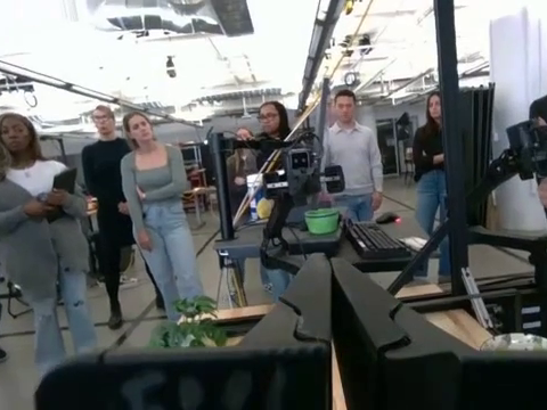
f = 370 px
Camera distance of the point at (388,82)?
425.6 cm from the camera.
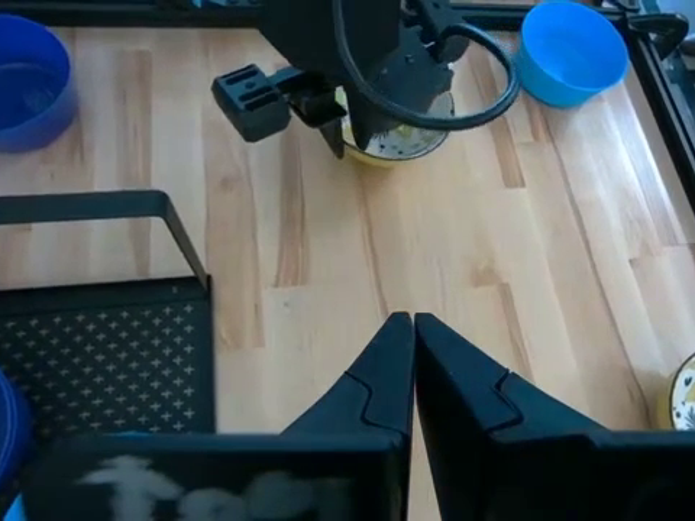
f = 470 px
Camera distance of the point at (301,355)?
38.2 cm from the camera.
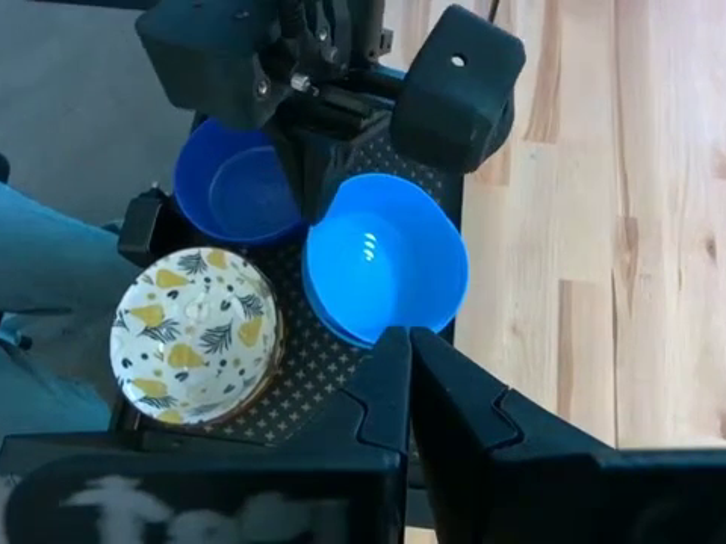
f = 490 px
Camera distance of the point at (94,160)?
133.6 cm from the camera.
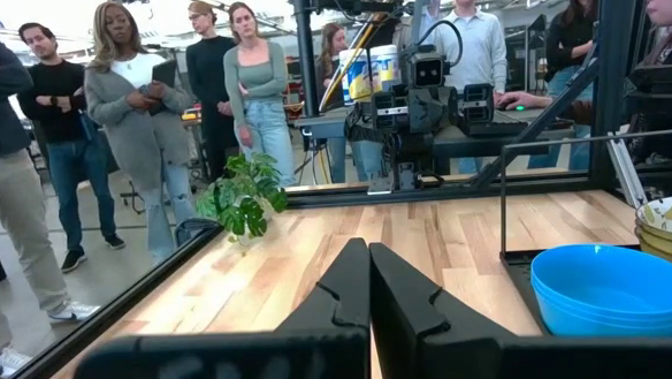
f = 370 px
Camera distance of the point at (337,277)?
8.0 cm from the camera.
